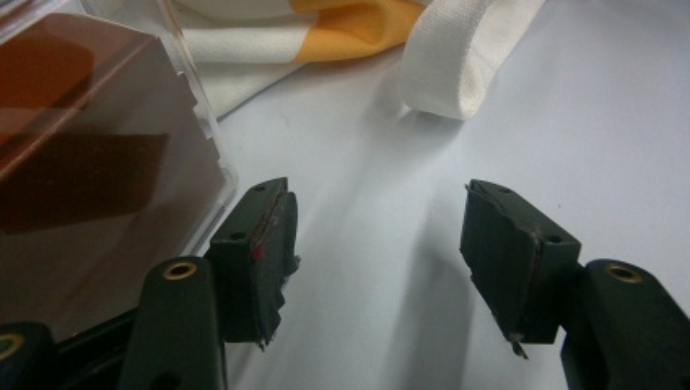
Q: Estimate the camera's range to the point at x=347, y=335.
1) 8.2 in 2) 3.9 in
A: 2
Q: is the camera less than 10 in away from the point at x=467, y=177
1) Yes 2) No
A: 1
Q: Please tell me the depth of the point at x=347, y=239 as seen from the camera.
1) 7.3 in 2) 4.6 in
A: 2
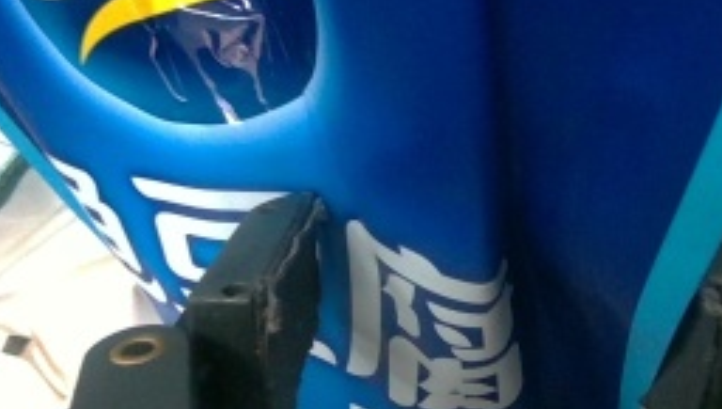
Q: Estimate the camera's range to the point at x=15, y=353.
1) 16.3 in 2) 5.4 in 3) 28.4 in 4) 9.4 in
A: 4
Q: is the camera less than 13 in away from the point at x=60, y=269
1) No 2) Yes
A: 2
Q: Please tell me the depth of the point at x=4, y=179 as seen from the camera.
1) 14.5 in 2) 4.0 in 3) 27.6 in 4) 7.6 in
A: 4
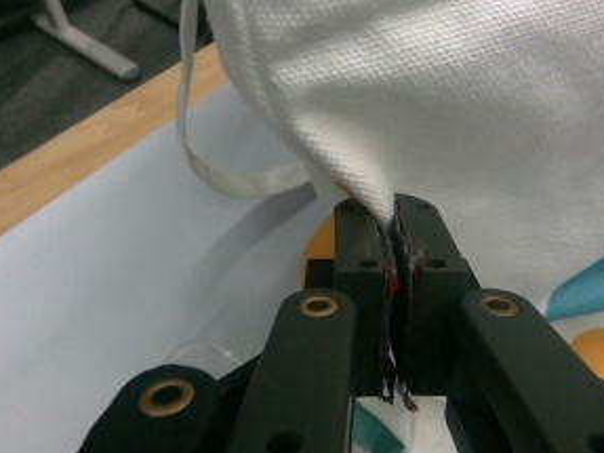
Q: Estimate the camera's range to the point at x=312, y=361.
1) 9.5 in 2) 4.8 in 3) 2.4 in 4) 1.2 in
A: 3
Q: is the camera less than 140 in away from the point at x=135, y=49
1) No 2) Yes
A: 2
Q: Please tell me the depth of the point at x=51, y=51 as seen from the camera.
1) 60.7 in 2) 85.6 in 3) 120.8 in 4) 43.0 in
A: 1
